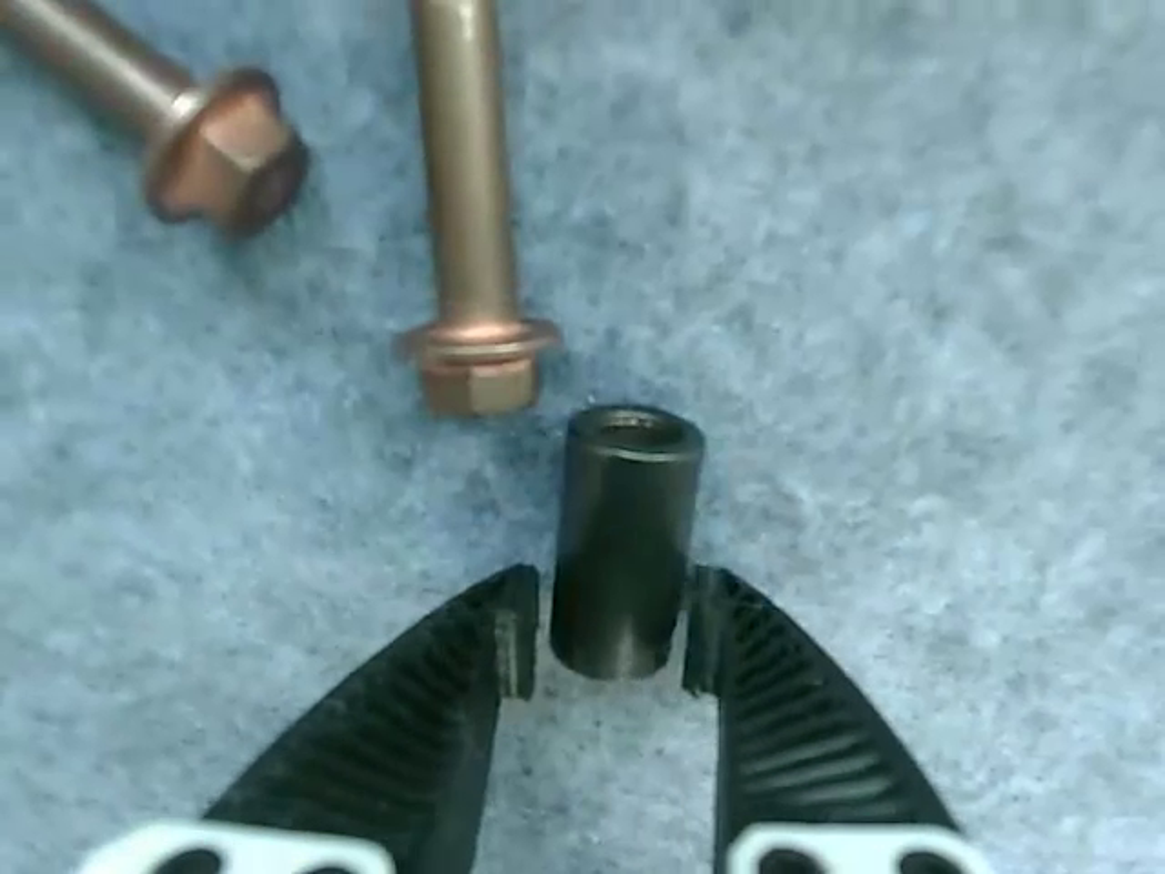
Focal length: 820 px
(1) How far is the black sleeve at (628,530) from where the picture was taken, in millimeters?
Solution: 102 millimeters
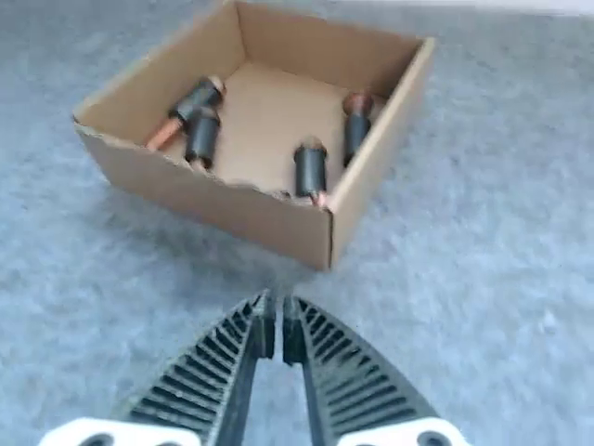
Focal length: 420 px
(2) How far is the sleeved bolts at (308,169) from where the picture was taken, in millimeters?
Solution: 233 millimeters
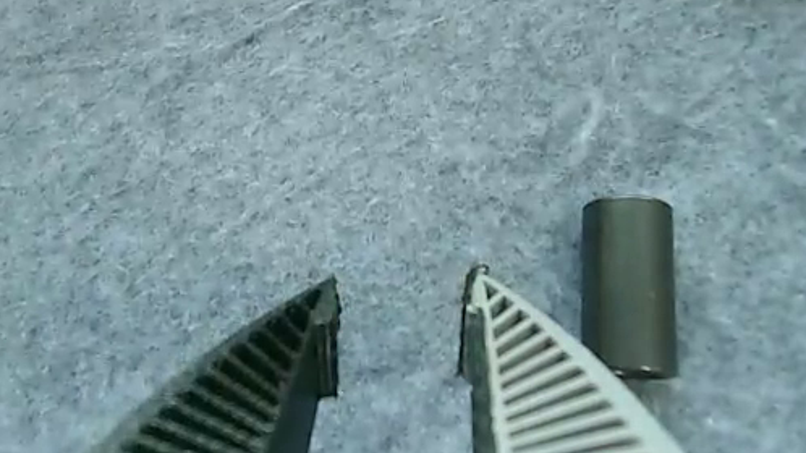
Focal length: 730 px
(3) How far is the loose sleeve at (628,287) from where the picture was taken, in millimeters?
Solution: 139 millimeters
